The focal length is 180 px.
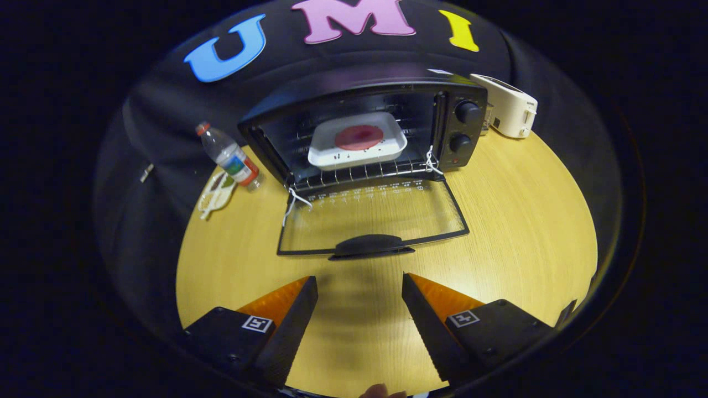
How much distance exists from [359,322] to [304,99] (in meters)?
0.309

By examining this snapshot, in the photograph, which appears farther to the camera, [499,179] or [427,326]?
[499,179]

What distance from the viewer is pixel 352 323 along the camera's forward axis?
0.188m

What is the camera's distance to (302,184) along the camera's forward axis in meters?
0.273

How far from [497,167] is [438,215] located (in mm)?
207

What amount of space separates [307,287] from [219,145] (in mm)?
325

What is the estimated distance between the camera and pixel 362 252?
0.221 meters

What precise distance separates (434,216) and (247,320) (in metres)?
0.266

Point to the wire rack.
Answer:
(354, 172)

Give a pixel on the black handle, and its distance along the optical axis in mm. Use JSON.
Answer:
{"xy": [369, 246], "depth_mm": 223}

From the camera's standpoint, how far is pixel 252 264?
0.856 feet

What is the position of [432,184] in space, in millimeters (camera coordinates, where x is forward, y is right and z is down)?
(293, 126, -44)

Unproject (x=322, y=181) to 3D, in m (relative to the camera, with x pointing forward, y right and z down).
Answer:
(0.266, -0.055, -0.043)

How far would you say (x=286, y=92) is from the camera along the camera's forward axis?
19.9cm

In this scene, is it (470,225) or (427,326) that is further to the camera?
(470,225)

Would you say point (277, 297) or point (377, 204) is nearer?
point (277, 297)

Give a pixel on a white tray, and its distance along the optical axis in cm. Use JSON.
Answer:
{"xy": [332, 157], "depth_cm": 24.8}

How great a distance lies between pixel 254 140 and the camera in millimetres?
189

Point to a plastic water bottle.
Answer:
(229, 156)

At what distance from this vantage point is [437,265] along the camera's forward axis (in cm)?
21.5

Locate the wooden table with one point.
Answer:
(525, 221)

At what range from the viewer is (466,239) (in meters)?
0.228

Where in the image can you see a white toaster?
(509,105)
